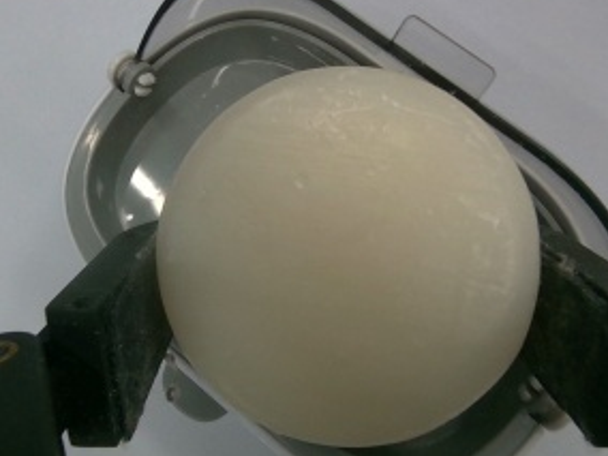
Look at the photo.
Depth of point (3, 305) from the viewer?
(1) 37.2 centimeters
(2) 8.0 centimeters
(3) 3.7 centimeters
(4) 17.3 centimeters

(4)

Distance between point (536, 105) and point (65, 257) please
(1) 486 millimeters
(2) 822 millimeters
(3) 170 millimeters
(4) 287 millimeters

(3)

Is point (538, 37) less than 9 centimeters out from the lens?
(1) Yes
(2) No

(2)

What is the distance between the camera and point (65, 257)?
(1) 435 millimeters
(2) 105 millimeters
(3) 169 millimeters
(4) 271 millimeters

(3)

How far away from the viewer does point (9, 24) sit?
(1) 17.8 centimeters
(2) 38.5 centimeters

(1)

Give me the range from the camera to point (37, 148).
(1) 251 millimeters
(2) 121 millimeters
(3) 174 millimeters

(3)

